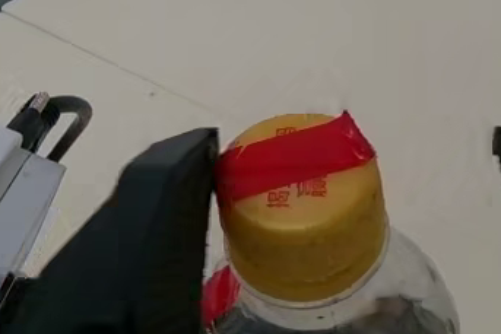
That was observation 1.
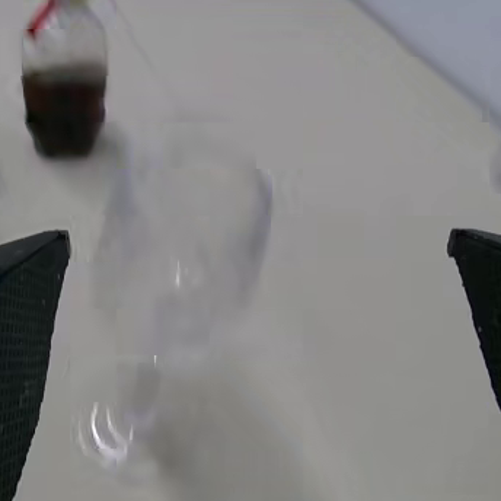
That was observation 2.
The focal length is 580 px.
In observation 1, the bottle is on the right.
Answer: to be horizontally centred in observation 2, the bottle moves right.
